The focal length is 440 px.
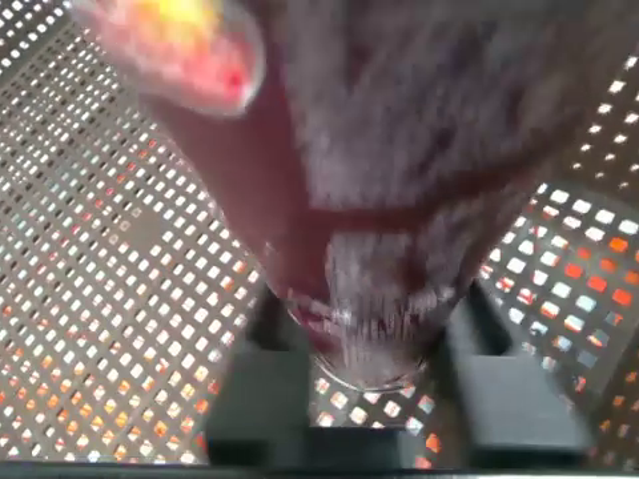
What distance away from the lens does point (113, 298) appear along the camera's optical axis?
26.0cm

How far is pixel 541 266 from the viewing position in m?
0.212

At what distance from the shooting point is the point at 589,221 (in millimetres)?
209

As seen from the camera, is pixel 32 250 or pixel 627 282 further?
pixel 32 250

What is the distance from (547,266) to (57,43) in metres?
0.391

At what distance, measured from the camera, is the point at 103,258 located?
0.271 metres

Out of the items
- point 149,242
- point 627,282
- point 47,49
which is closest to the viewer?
point 627,282

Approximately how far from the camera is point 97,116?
30.8 cm

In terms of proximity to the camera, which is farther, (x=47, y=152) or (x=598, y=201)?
(x=47, y=152)

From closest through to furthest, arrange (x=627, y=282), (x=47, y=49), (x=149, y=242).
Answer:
(x=627, y=282) → (x=149, y=242) → (x=47, y=49)

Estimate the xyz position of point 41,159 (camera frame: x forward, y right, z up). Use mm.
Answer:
(316, -200, 58)

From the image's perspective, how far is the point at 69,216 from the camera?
290mm

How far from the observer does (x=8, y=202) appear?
312 mm

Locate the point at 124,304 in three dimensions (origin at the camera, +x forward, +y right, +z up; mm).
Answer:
(256, -115, -38)

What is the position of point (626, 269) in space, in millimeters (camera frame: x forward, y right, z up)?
(199, 143, -14)

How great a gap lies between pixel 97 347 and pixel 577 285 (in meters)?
0.259

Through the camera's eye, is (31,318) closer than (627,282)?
No

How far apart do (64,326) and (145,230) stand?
7.6 centimetres

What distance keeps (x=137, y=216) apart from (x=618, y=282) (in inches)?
10.39

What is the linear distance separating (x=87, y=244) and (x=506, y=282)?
250 millimetres

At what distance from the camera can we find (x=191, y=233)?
0.254 meters

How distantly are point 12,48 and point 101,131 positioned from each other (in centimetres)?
13.5

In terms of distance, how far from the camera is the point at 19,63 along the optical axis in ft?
1.173
